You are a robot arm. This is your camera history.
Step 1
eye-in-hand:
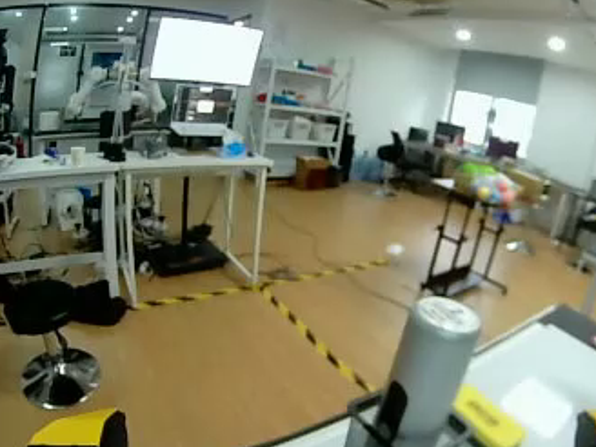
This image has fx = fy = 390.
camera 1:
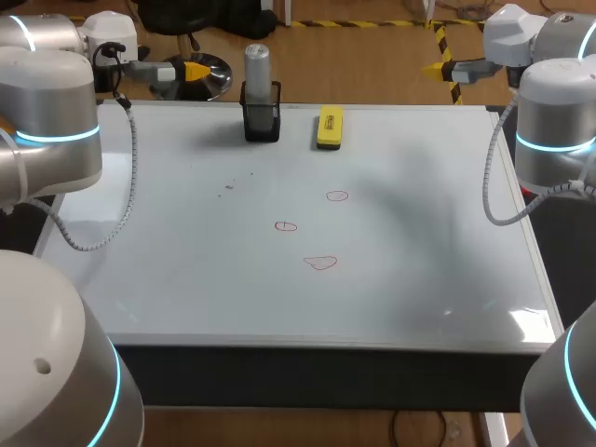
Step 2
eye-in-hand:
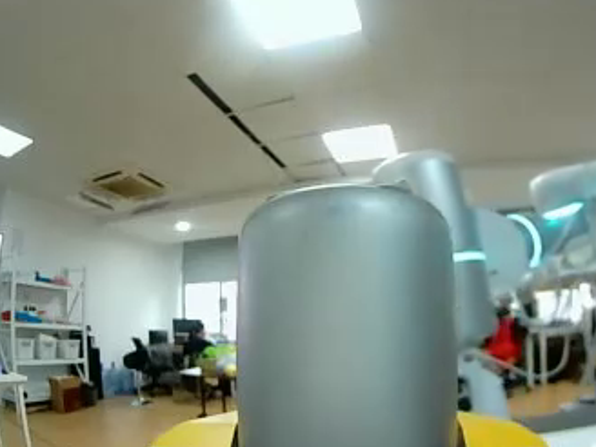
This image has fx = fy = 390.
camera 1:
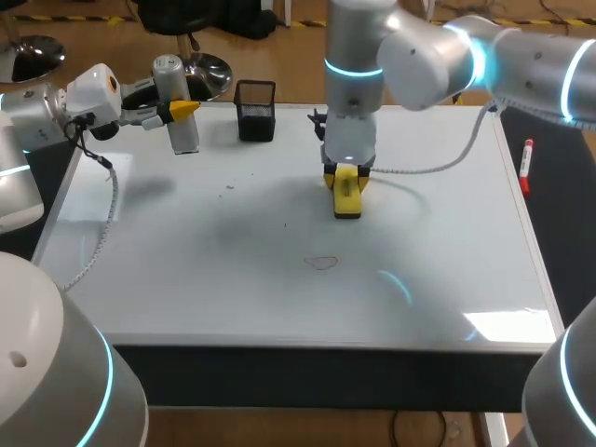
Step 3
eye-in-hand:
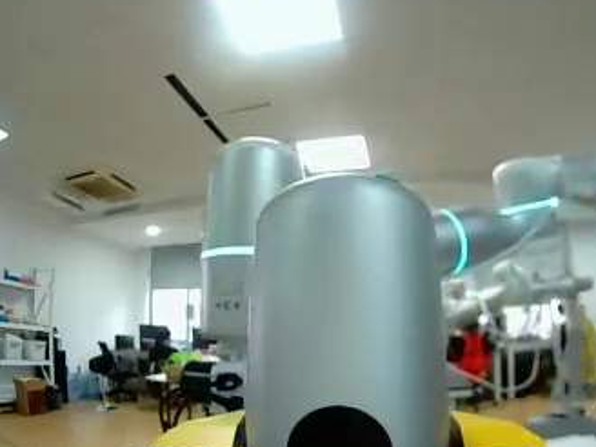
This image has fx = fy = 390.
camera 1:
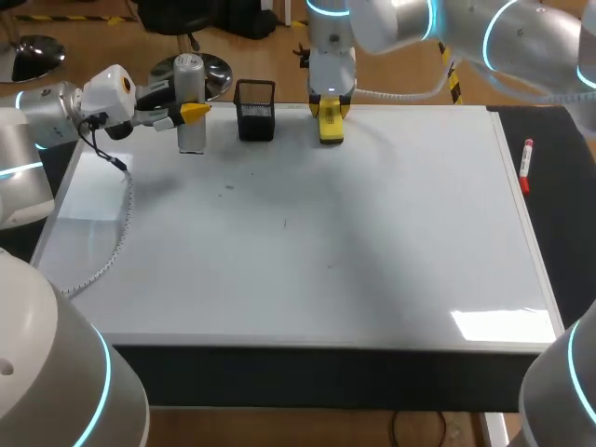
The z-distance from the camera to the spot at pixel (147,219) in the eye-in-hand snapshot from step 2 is 5.02 m.
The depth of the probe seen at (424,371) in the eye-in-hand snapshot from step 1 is 0.22 m.
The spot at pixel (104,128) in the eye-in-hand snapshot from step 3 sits 2.90 m from the camera.
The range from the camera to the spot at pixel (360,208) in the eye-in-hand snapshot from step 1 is 4.22 m.
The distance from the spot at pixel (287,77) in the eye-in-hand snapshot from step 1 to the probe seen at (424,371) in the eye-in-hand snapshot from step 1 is 4.95 m.
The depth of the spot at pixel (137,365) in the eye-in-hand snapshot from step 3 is 4.81 m.
